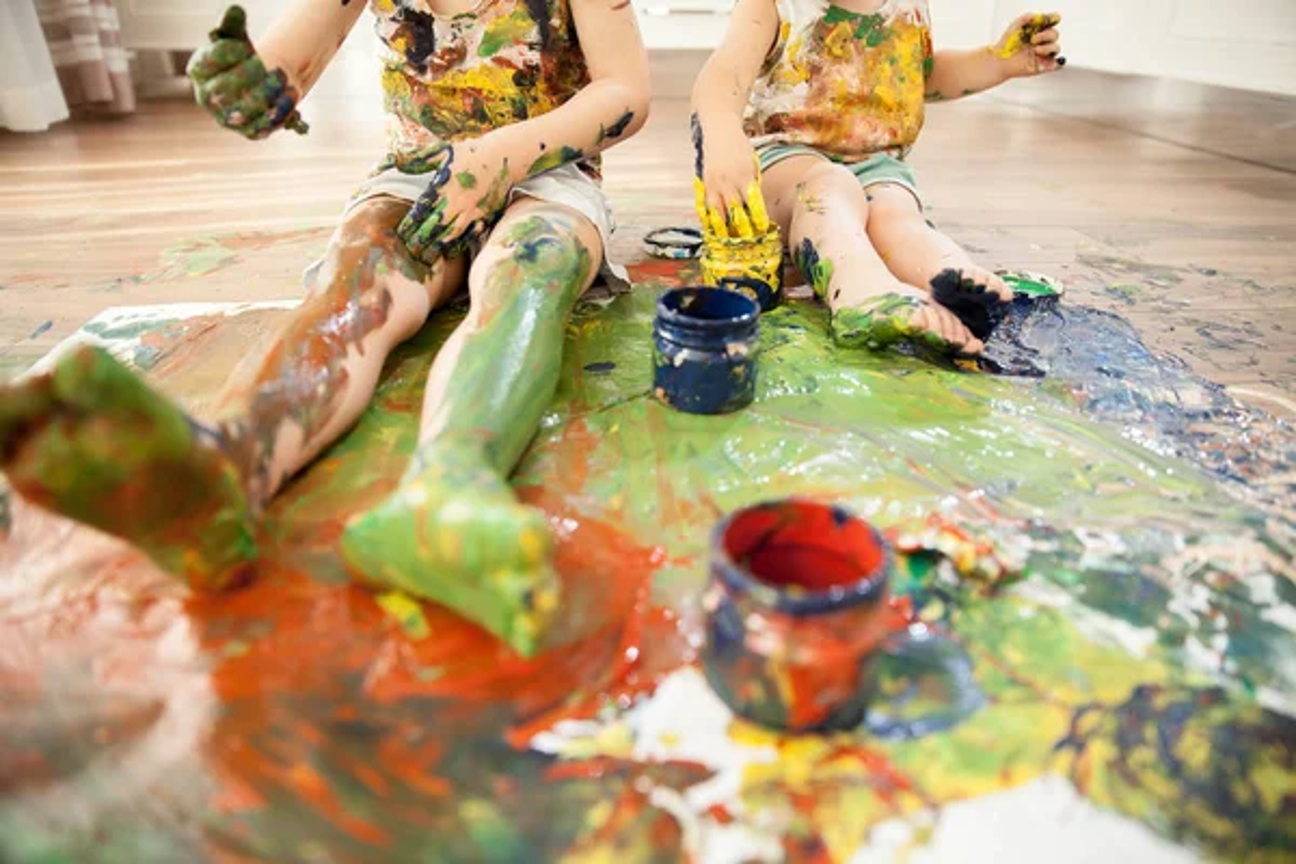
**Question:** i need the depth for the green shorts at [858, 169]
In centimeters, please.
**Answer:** 102.5

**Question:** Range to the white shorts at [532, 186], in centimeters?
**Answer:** 87.6

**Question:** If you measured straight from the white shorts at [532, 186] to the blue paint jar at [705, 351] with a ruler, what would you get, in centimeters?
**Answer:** 19.5

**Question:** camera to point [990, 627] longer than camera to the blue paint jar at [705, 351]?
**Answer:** no

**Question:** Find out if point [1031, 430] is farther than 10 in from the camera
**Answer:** yes

